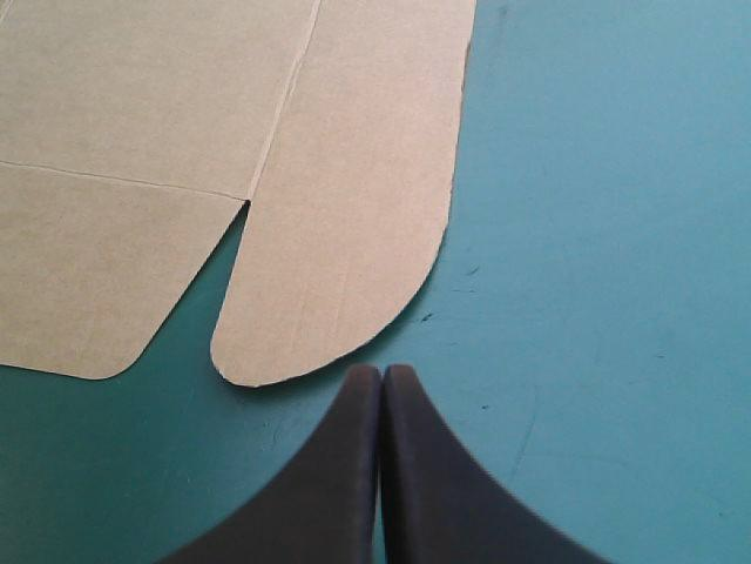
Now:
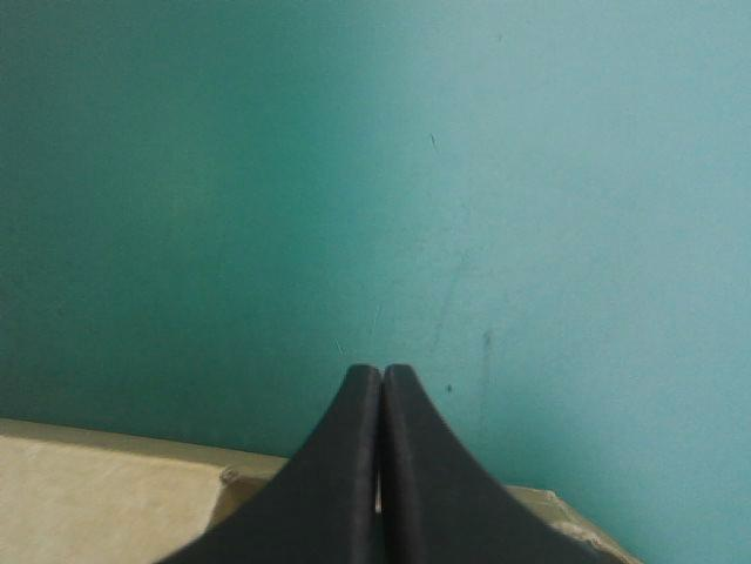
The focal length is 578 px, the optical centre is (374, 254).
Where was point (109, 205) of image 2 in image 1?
out of view
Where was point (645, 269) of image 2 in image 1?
out of view
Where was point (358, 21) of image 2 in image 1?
out of view
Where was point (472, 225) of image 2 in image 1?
out of view
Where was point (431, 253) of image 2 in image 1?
out of view
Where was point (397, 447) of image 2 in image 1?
on the gripper
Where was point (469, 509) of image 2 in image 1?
on the gripper
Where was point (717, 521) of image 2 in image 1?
[729, 133]
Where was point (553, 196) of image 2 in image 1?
out of view
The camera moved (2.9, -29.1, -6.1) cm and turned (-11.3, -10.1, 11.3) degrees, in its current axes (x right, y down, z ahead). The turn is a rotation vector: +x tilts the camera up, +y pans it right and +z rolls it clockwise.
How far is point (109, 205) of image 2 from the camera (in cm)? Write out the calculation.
Match in image 1: out of view, so can't triangulate
Depth by eye: about 44.7 cm
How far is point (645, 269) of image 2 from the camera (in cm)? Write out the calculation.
Match in image 1: out of view, so can't triangulate
Depth by eye: about 34.1 cm
